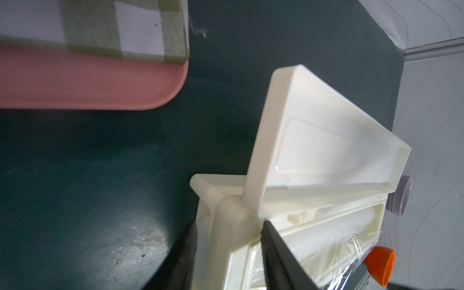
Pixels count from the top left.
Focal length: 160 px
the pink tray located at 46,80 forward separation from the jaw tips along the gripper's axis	30 mm.
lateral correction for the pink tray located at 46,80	Left.
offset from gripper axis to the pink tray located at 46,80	100 mm left; 76 mm up.
